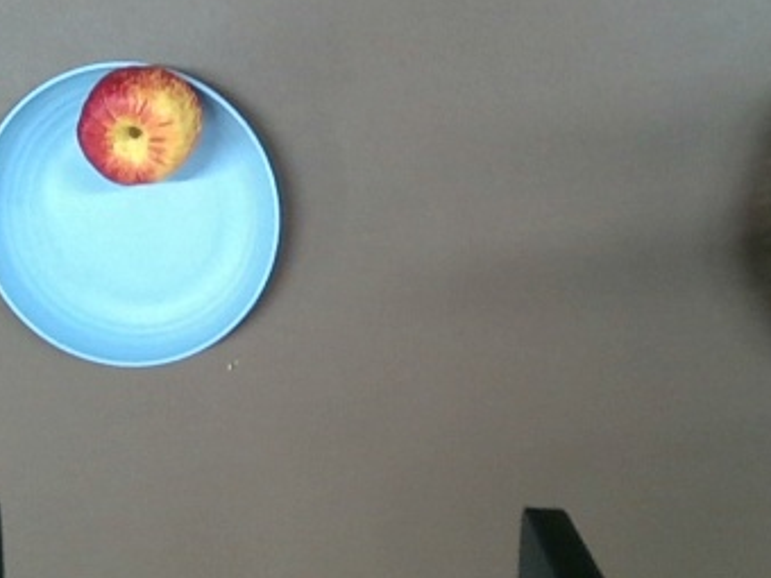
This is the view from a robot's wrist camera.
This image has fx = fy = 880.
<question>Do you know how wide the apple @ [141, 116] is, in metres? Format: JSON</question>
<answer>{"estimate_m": 0.074}</answer>
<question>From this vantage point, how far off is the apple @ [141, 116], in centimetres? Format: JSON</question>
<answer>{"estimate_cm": 50.8}</answer>
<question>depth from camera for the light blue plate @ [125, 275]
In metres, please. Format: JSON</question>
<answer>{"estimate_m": 0.591}</answer>
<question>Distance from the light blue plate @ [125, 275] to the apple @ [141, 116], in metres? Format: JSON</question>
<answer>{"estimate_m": 0.130}</answer>
